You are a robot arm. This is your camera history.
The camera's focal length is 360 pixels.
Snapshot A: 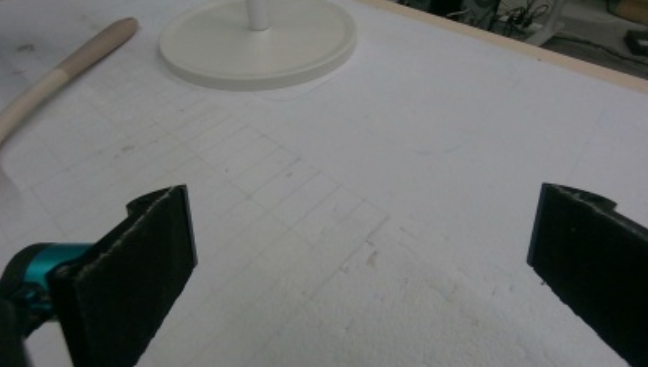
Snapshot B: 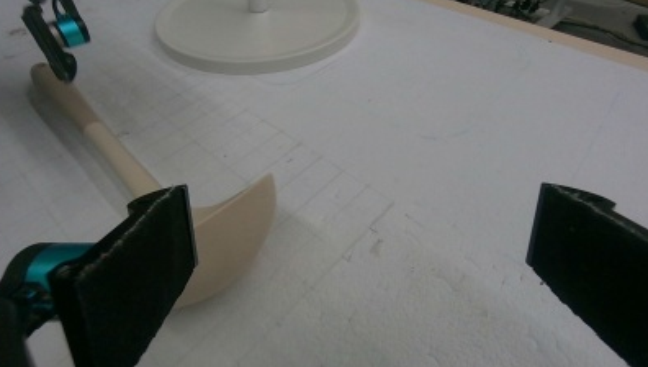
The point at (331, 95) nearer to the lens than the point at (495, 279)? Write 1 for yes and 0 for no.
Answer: 0
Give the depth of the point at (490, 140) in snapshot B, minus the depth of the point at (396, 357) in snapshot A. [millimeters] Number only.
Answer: 82
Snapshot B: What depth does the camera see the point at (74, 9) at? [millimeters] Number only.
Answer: 195
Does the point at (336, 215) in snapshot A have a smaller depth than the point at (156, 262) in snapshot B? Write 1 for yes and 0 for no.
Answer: 0
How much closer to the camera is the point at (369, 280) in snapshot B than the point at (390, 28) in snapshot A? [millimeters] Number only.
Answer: 222
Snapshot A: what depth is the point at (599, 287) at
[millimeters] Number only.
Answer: 70
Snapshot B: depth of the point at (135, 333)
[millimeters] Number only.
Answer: 62
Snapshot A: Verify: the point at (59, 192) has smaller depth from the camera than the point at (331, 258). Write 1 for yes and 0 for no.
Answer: 0
